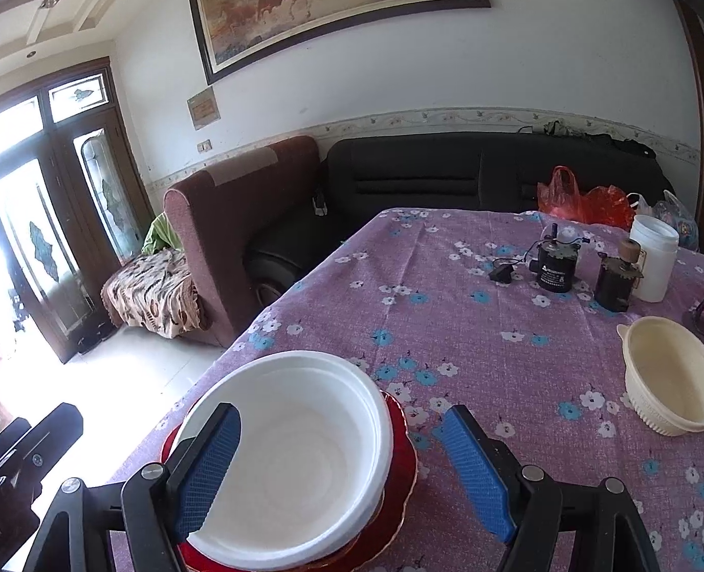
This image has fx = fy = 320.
The distance between the camera and the spot at pixel (235, 159) comes out to 133 cm.
The distance between the camera and the spot at pixel (352, 160) comes out to 157 cm.
The distance between the camera and the spot at pixel (320, 254) comes out to 142 cm.
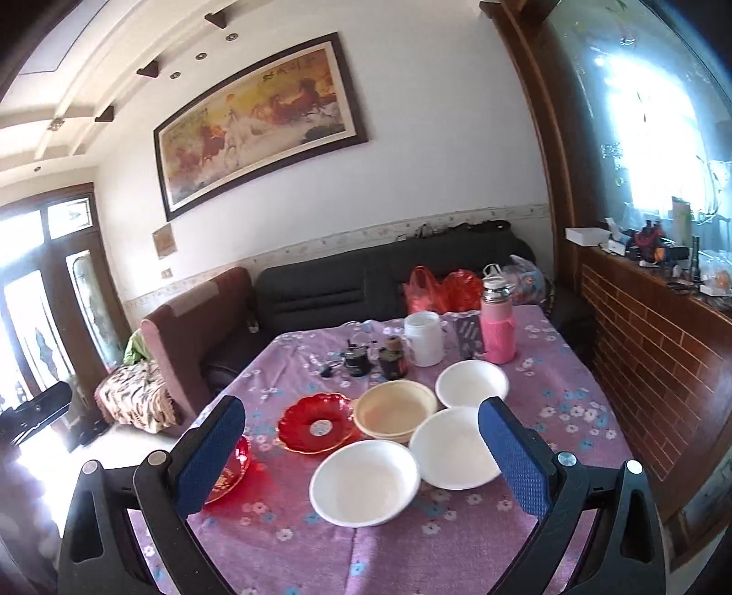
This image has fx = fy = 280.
The distance between the camera and the spot at pixel (439, 393) comes out to 48 cm.
The distance between the camera and the spot at pixel (253, 240) comes out to 205 cm.
The distance between the camera and the spot at pixel (468, 262) comes out to 155 cm.
